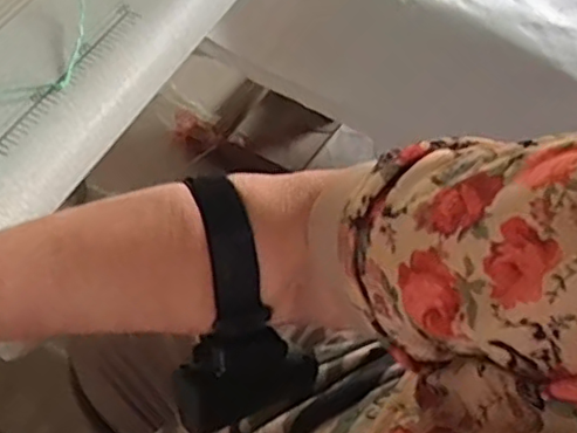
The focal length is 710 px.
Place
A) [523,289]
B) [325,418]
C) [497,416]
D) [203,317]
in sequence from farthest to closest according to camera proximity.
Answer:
[325,418] > [203,317] > [497,416] > [523,289]

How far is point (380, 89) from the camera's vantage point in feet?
2.447

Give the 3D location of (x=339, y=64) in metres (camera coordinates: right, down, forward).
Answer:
(0.052, -0.159, 0.747)

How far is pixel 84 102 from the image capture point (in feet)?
1.449

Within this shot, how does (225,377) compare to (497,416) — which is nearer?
(497,416)

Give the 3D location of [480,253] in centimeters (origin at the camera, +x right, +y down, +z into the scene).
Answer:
(6.7, 1.3, 26.1)

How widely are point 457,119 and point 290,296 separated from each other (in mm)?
451

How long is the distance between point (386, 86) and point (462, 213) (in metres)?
0.493

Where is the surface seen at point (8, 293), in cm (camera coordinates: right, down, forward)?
(-11.7, 3.2, 29.0)

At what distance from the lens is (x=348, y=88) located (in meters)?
0.749

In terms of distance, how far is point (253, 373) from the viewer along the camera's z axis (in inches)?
13.82

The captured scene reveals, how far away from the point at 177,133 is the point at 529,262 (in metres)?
0.971

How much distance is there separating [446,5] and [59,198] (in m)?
0.451

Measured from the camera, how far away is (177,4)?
49.8 cm

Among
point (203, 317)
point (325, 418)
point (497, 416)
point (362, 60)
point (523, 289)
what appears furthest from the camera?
point (362, 60)

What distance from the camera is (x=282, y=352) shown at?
1.179 ft

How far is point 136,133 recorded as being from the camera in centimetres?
117.0

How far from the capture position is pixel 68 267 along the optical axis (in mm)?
301

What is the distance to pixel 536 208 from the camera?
24.8 cm

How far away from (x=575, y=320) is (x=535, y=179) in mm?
47

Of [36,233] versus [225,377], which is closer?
[36,233]

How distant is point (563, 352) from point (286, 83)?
54.6 centimetres
